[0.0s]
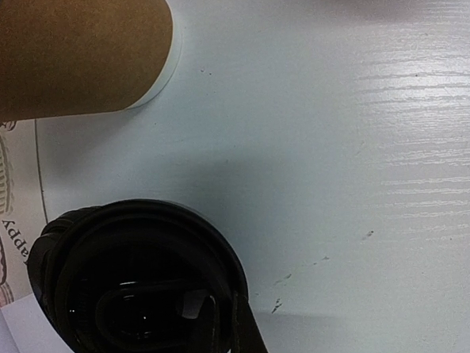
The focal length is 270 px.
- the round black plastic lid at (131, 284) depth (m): 0.097
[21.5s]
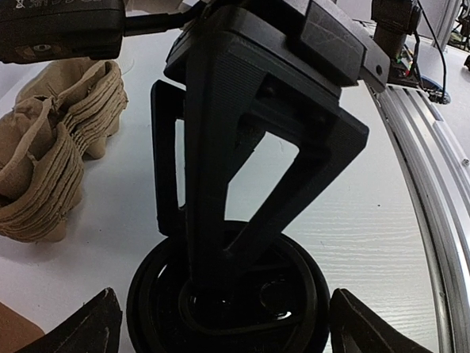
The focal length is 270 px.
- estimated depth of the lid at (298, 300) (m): 0.108
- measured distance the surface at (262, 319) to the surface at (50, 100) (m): 0.221
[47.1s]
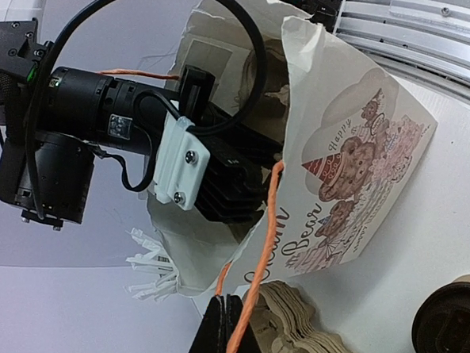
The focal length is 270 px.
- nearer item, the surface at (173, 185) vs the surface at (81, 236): surface at (173, 185)
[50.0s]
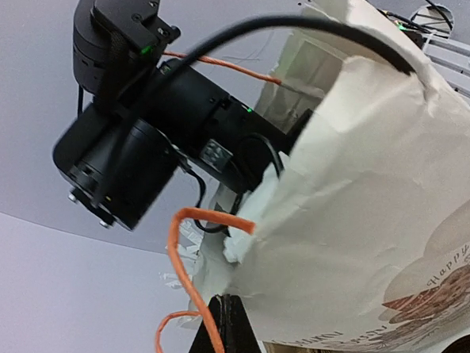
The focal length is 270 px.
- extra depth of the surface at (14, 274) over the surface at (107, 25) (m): 0.356
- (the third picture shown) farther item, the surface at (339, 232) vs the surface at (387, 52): surface at (387, 52)
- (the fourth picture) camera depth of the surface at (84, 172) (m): 0.136
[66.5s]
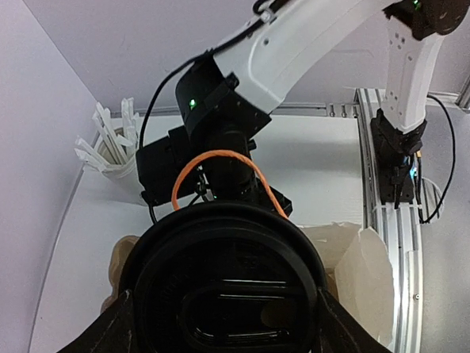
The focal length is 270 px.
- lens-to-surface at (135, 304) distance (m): 0.083
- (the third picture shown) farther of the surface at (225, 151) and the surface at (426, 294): surface at (426, 294)
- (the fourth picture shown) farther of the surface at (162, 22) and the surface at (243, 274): surface at (162, 22)
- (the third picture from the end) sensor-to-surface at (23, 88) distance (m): 0.138
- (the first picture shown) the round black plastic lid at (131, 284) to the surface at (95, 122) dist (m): 0.093
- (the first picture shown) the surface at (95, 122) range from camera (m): 0.139
